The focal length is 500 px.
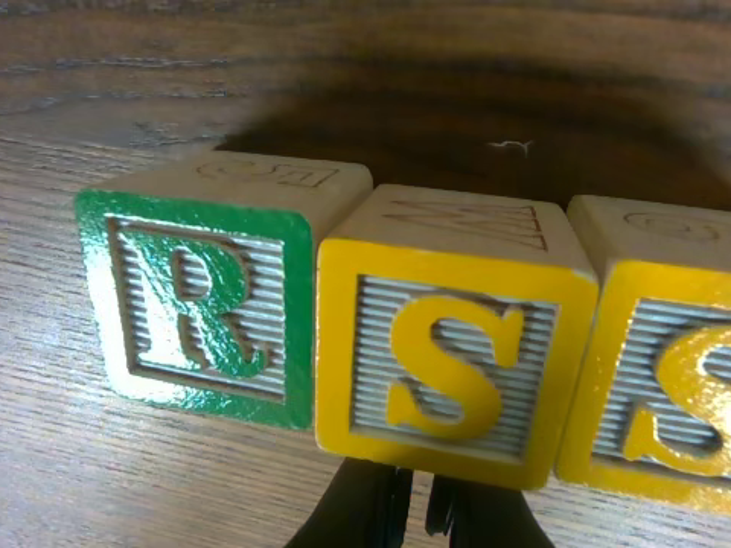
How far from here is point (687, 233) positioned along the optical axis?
5.8 cm

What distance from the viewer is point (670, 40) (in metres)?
0.07

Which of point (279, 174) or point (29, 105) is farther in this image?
point (29, 105)

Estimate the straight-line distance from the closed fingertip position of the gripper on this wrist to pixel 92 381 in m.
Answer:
0.07

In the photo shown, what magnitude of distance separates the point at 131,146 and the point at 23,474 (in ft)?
0.33

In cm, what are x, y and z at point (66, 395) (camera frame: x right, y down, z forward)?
(-7.0, 2.8, 11.9)

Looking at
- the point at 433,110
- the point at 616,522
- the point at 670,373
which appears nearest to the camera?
the point at 670,373

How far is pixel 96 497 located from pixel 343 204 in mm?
115

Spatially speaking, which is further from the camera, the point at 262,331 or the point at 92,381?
the point at 92,381

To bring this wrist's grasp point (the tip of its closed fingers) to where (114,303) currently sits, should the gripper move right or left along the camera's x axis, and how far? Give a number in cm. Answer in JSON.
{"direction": "left", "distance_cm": 3.7}

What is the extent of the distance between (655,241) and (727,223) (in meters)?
0.02

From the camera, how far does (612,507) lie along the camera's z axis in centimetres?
9.6

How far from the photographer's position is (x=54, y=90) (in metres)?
0.09

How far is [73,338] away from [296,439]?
54 millimetres

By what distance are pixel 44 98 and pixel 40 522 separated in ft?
0.38

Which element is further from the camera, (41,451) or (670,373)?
(41,451)

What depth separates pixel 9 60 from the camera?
90 mm

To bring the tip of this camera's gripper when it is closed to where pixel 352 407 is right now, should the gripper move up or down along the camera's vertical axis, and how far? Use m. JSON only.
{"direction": "up", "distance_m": 0.018}

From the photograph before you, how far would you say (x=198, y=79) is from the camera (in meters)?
0.08

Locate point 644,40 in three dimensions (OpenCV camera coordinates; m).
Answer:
(0.039, -0.032, 0.066)

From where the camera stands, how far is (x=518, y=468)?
6.0cm

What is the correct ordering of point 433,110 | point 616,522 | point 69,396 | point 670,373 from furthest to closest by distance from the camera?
point 69,396 > point 616,522 > point 433,110 > point 670,373

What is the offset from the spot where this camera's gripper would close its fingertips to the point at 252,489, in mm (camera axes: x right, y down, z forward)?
(-32, 16, 22)

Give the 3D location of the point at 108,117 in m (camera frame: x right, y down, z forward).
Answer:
(-0.045, -0.028, 0.089)

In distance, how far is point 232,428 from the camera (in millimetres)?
111

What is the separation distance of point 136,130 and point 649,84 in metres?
0.08

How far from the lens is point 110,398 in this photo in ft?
0.38
